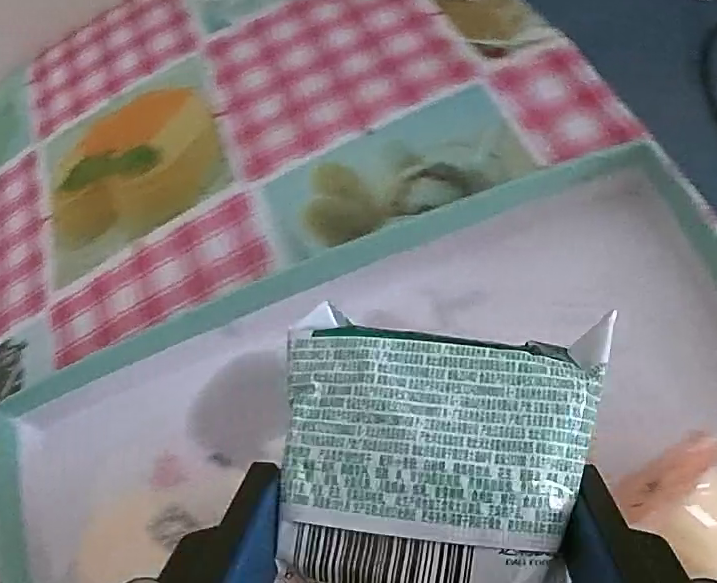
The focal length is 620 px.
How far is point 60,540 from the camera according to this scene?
0.749ft

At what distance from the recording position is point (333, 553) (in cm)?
10.7

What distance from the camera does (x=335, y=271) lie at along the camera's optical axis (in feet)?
0.74

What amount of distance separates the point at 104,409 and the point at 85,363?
1.01 inches

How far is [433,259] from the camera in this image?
23.2cm

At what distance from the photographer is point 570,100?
0.26m

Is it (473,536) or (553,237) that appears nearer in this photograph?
(473,536)

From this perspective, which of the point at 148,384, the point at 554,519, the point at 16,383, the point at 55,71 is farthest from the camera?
the point at 55,71

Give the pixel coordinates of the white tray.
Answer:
(326, 290)

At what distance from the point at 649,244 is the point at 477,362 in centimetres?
13.8

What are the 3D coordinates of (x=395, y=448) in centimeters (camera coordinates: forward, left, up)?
(10.8, -0.6, -2.8)

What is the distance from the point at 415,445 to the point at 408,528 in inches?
0.60

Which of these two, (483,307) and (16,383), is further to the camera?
(16,383)

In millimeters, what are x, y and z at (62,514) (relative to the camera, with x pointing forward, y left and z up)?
(233, 131, -95)

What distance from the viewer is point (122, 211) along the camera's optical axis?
305 millimetres

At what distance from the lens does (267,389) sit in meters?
0.23

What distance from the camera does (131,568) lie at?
0.17 meters
